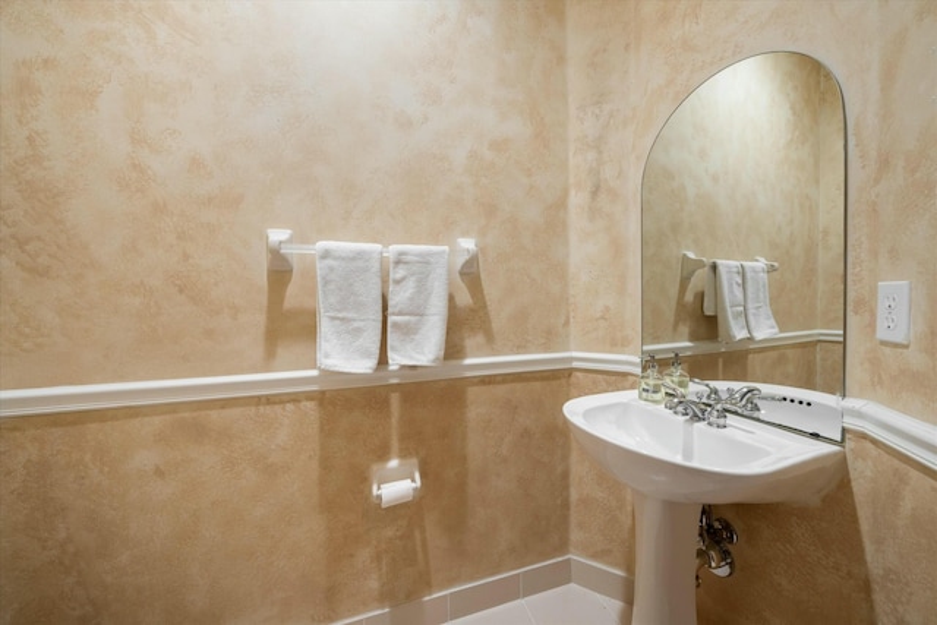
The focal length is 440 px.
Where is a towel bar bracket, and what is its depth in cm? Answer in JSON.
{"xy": [289, 249], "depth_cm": 114.2}
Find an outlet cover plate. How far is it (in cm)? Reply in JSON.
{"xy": [893, 313], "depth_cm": 82.2}
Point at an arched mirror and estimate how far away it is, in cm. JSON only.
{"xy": [750, 211], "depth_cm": 109.8}
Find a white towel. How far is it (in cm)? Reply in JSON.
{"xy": [349, 306], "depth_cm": 117.5}
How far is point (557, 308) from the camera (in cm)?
148.3
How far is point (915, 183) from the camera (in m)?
0.787
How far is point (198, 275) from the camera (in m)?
1.109
